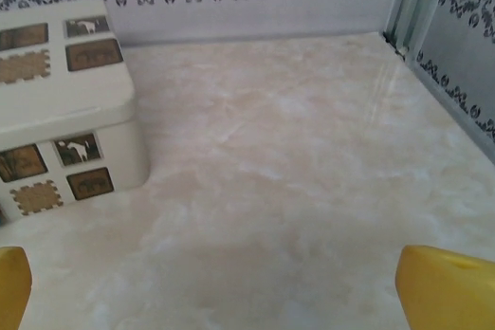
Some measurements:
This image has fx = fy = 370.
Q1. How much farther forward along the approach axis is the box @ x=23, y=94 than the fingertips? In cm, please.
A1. The box @ x=23, y=94 is 15.6cm ahead.

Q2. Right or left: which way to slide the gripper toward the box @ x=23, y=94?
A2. For the box @ x=23, y=94, it's left.

